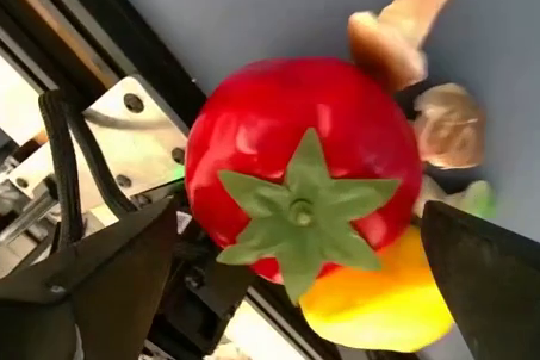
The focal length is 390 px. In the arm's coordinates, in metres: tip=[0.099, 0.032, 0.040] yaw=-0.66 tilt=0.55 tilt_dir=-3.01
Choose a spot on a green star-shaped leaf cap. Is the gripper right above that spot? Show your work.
Green star-shaped leaf cap: at (302, 215)
Spot straight below the gripper: (339, 105)
Error right in the picture ≈ 0.006 m, after correcting for the viewing angle (in raw pixels, the point is left of the landing spot)
Error up in the picture ≈ 0.011 m, after correcting for the viewing angle (in raw pixels, the point is below the landing spot)
Picture right, in the arm's axes = (cos(yaw), sin(yaw)) = (cos(-0.66), sin(-0.66)) = (0.790, -0.613)
Picture up, in the arm's axes = (-sin(yaw), cos(yaw)) = (0.613, 0.790)
Move = error right · picture right + error up · picture up = 0.006 · (0.790, -0.613) + 0.011 · (0.613, 0.790) = (0.011, 0.005) m
New position = tip + move = (0.099, 0.032) + (0.011, 0.005) = (0.110, 0.037) m
Length of the move = √(0.011² + 0.005²) = 0.012 m
Lined up (within 0.02 m)? 0.012 < 0.02, so yes
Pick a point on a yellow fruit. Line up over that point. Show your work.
Yellow fruit: at (380, 287)
Spot straight below the gripper: (339, 105)
Error right in the picture ≈ 0.033 m
Error up in the picture ≈ -0.040 m
Picture right, in the arm's axes = (cos(yaw), sin(yaw)) = (cos(-0.66), sin(-0.66)) = (0.790, -0.613)
Picture up, in the arm's axes = (-sin(yaw), cos(yaw)) = (0.613, 0.790)
Move = error right · picture right + error up · picture up = 0.033 · (0.790, -0.613) + (-0.040) · (0.613, 0.790) = (0.002, -0.052) m
New position = tip + move = (0.099, 0.032) + (0.002, -0.052) = (0.101, -0.020) m
Length of the move = √(0.002² + (-0.052)²) = 0.052 m
Lined up already (within 0.02 m)? 0.052 ≥ 0.02, so no
